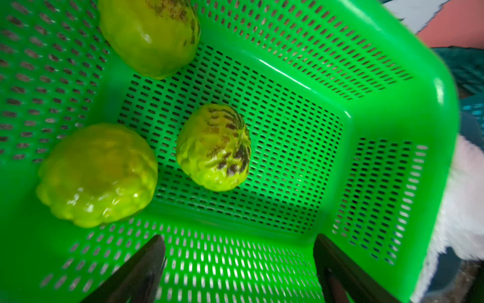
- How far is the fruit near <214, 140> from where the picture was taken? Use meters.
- 0.130 m
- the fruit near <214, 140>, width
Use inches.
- 2.5 in
